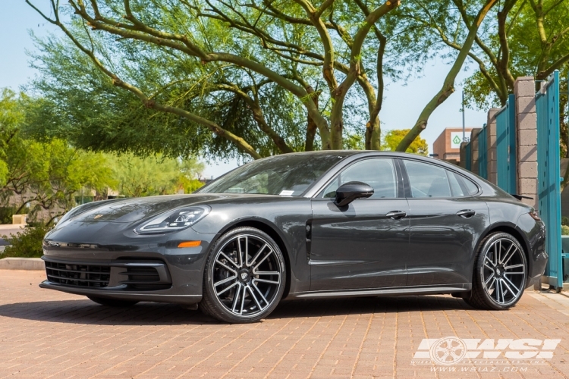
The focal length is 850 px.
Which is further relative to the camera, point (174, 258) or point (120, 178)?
point (120, 178)

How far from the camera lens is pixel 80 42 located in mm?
22766

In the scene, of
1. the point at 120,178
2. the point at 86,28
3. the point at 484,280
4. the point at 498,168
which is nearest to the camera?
the point at 484,280

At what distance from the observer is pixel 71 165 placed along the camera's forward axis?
47.8m

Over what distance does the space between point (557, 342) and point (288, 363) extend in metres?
2.24

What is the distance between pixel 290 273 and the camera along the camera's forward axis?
7125 millimetres

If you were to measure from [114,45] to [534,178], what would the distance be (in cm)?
1300

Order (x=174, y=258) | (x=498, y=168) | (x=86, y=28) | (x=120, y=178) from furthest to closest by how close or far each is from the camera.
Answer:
(x=120, y=178), (x=86, y=28), (x=498, y=168), (x=174, y=258)

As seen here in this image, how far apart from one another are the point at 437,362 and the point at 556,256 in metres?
6.04

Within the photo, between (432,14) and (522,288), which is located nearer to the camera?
(522,288)

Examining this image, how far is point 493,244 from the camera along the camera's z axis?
8508 mm

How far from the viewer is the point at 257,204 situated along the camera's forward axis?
704 cm

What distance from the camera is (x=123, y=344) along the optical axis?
580cm

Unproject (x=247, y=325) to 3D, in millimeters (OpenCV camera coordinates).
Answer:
(-295, 1091, 6836)

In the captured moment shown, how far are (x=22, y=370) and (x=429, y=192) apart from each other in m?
4.60

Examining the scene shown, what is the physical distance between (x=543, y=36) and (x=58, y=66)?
1340cm

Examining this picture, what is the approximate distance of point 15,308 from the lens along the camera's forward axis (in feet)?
26.9

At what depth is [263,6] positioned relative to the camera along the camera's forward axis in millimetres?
19141

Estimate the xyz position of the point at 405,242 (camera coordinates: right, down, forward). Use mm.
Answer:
(1112, 485, 7844)

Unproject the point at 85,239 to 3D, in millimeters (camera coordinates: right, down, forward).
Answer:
(-1602, 400, 6863)

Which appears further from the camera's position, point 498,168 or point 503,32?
point 503,32

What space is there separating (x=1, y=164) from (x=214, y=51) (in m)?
26.4

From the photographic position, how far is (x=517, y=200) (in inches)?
360
